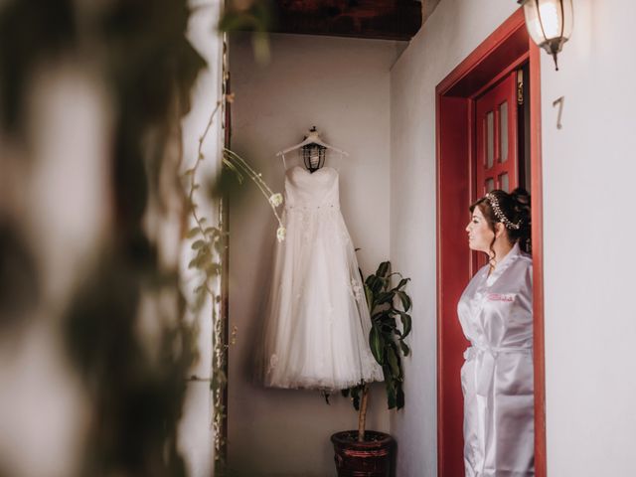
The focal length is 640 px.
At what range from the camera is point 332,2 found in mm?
3934

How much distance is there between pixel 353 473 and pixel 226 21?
12.5 ft

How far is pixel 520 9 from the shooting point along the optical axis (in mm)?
2281

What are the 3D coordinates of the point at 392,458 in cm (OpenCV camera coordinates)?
(48, 142, 414)

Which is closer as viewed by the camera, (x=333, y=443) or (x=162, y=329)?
(x=162, y=329)

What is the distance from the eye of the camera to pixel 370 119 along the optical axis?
14.4ft

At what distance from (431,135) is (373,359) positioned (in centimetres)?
138

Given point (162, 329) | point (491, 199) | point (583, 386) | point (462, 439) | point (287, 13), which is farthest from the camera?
point (287, 13)

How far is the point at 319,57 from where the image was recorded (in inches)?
173

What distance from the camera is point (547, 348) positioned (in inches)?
81.6

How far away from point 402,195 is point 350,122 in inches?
27.4

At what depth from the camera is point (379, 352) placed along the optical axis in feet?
12.5

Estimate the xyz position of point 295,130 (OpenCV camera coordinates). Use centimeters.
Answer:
(-15, -73, 433)

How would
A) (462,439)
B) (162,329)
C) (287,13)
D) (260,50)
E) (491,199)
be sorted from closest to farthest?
1. (162,329)
2. (260,50)
3. (491,199)
4. (462,439)
5. (287,13)

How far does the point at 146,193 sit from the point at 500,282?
2440 mm

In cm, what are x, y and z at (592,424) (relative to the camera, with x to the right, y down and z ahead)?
(78, 53, 181)

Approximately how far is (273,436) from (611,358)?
2895 millimetres

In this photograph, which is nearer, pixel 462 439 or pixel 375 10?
pixel 462 439

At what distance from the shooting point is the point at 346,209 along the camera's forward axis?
4379 mm

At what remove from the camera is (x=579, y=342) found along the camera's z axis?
1.87m

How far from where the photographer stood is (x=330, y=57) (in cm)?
440

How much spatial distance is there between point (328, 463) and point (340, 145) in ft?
6.99

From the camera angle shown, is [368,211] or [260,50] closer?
[260,50]
